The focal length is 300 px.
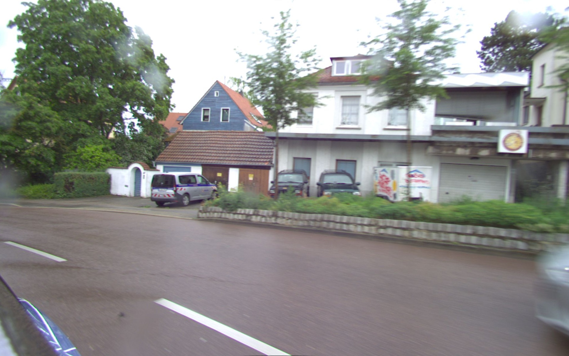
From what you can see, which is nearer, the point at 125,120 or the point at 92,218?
the point at 92,218

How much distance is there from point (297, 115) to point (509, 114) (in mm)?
12963

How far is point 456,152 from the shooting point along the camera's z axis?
14.2 meters

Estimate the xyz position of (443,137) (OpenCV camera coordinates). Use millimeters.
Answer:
(7919, -1846, 14316)

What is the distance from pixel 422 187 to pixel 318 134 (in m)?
5.98

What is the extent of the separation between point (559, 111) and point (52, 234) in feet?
84.3

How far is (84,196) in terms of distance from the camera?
19.0 meters

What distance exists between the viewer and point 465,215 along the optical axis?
228 inches

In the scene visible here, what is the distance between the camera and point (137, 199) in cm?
1917

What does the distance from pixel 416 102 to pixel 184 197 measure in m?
11.9

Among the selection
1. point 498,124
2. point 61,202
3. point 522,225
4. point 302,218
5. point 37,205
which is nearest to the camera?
point 522,225

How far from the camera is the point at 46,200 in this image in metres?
17.1

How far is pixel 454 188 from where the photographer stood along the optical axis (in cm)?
1536

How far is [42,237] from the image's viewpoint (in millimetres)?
7188

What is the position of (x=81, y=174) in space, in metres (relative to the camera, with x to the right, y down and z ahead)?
(-12.70, -0.16, 18.87)

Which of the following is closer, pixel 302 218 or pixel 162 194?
pixel 302 218

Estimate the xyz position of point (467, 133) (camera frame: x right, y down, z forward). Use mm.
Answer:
(9006, -2007, 14211)

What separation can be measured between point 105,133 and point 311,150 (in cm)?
1760

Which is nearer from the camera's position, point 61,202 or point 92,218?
point 92,218

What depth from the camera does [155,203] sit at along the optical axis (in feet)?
51.3

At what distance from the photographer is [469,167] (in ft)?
49.7

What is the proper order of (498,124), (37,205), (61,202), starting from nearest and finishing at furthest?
(498,124), (37,205), (61,202)

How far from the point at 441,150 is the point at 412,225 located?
32.0ft
